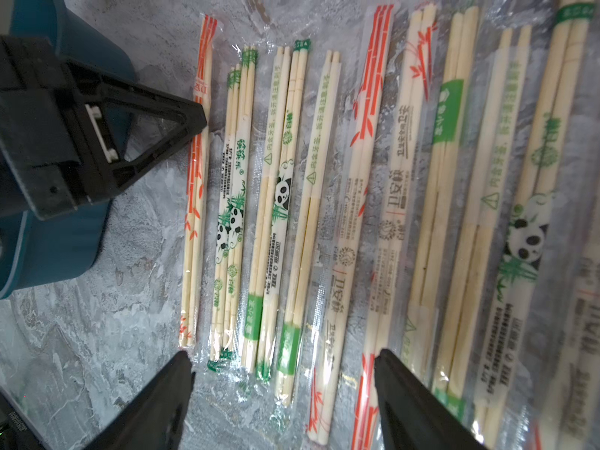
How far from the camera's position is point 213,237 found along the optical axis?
18.8 centimetres

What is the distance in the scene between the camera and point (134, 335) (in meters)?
0.22

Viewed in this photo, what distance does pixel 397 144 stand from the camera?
131mm

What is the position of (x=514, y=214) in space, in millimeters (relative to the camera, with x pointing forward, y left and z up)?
(112, -91, 4)

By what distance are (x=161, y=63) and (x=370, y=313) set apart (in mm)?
257

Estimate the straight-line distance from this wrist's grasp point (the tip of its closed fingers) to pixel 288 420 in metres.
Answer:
0.09

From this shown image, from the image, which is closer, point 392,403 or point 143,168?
point 392,403

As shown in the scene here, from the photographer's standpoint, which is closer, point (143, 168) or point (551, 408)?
point (551, 408)

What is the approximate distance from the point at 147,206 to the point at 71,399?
227 mm

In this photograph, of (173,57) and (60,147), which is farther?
(173,57)

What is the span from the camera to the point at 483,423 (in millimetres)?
115

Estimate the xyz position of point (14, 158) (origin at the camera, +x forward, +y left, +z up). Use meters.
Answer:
(0.101, 0.123, 0.027)

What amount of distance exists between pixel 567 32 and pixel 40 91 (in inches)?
8.89

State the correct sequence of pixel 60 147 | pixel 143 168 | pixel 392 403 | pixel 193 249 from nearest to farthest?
pixel 392 403, pixel 60 147, pixel 143 168, pixel 193 249

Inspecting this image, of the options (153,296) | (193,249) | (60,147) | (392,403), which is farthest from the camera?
(153,296)

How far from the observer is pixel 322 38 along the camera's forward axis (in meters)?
0.16

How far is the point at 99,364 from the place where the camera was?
0.798 feet

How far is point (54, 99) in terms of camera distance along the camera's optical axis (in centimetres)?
11.2

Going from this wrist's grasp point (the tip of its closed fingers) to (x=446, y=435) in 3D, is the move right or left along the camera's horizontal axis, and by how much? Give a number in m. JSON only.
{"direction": "right", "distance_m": 0.041}

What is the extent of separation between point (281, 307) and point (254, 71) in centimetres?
15.2

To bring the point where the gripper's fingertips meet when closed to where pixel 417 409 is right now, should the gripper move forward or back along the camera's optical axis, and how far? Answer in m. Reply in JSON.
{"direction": "back", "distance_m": 0.021}

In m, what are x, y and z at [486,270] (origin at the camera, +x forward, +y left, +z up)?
(0.117, -0.083, -0.019)

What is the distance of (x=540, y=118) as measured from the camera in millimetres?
110

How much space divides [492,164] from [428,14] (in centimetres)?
7.6

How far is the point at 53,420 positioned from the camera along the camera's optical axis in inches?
10.94

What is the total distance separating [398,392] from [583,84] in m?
0.13

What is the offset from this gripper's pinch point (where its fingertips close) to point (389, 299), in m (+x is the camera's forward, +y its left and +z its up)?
(0.037, -0.050, 0.014)
